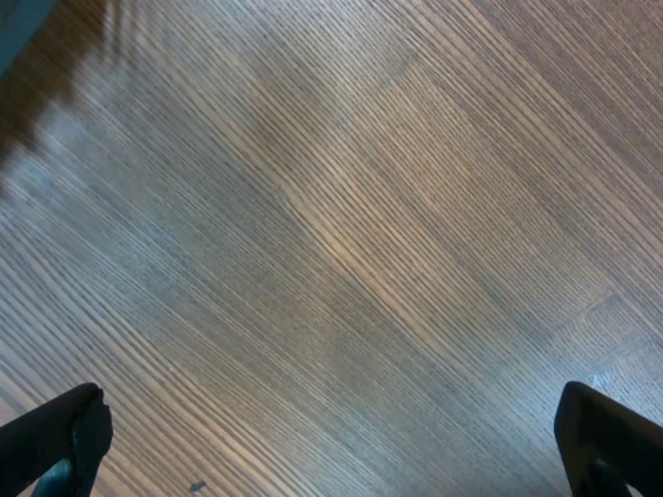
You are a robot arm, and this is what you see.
(1) If you measured straight from the table at pixel (333,207) to the surface at (362,332) with a ruler, what would you get in mm? No need to be exact. Tell me briefly.
Solution: roughly 75 mm
(2) how much deeper in the frame is the surface at (392,434) than the table at pixel (333,207)
Use mm. No need to be exact. Tell me briefly.
Solution: Roughly 40 mm farther from the camera.
(3) Q: distance between the surface at (160,275) and the surface at (388,452) in mm? No need to be exact. Answer in a sentence.
Solution: I get 179 mm.
(4) What's the depth to the surface at (478,202) in mm? No need to be exact. Answer in a sentence.
Solution: The surface at (478,202) sits about 233 mm away.
(5) For this image, is the surface at (362,332) less than 100 mm away from the camera?
Solution: no
